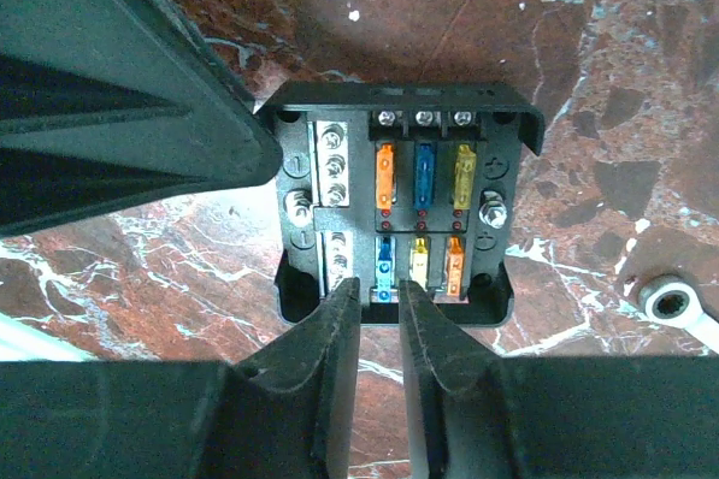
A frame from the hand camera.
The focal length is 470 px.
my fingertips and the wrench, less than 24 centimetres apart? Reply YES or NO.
YES
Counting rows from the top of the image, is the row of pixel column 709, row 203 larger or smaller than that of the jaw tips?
smaller
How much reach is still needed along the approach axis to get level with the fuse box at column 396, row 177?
3.1 centimetres
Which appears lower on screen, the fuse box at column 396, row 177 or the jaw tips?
the jaw tips
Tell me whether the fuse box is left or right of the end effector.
right
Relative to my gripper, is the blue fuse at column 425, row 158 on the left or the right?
right
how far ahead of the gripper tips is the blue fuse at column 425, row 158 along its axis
3.1 centimetres
